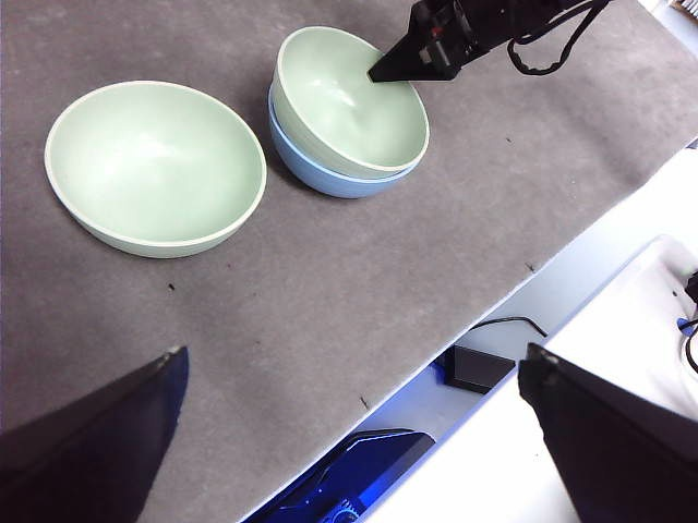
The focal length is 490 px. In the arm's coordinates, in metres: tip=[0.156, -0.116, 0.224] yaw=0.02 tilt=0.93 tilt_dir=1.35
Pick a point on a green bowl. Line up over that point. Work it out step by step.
Green bowl: pixel (154, 162)
Where the gripper would land: (250, 485)
Offset right in the image ~ -0.100 m
Offset up in the image ~ 0.222 m
Image right, in the arm's axes = (cos(yaw), sin(yaw)) = (cos(0.02), sin(0.02)) = (1.000, 0.020)
Image up, in the arm's axes = (-sin(yaw), cos(yaw)) = (-0.020, 1.000)
Move = offset right * image right + offset up * image up = -0.100 * (1.000, 0.020) + 0.222 * (-0.020, 1.000) = (-0.104, 0.220) m
New position = tip + move = (0.156, -0.116) + (-0.104, 0.220) = (0.052, 0.104) m
Length of the move = sqrt((-0.104)**2 + 0.220**2) = 0.243 m
Lined up before moving (within 0.02 m)? 0.243 >= 0.02, so no
